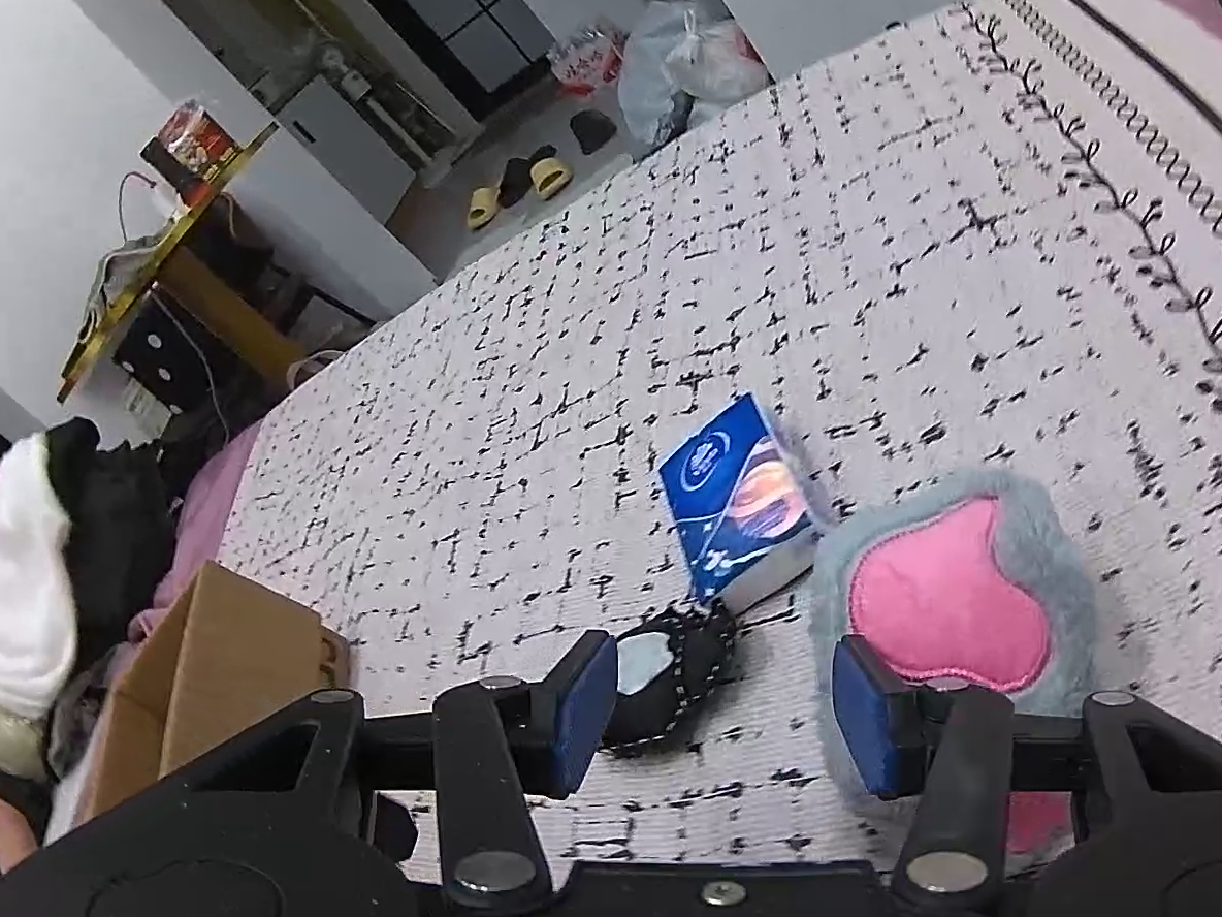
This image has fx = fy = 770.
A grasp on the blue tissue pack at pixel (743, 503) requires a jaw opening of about 5.1cm.
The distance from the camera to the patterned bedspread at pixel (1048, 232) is 29.1cm.
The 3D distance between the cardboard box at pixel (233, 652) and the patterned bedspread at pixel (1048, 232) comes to 40.6cm.
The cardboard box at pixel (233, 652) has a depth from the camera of 29.8cm.
